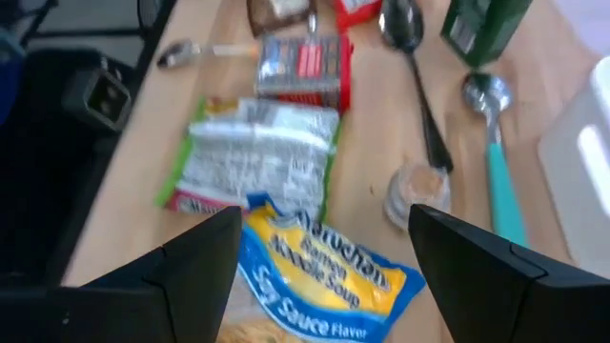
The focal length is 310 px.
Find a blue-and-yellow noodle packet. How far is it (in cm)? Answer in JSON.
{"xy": [335, 293], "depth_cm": 18.6}
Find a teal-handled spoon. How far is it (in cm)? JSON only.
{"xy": [486, 90], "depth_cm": 27.4}
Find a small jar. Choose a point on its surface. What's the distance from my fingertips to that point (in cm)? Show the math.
Where the fingertips would meet: at (333, 223), depth: about 10.9 cm
Small jar: at (417, 186), depth: about 19.8 cm
Ahead = object depth - fingertip depth = 19.8 - 10.9 = 8.9 cm
Right of the fingertips: about 6.3 cm
Down from the fingertips: about -0.8 cm
Distance = sqrt(ahead^2 + right^2 + down^2) = sqrt(8.9^2 + 6.3^2 + (-0.8)^2) = 10.9 cm
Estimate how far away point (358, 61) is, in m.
0.32
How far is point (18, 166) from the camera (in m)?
0.33
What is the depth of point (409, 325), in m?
0.22
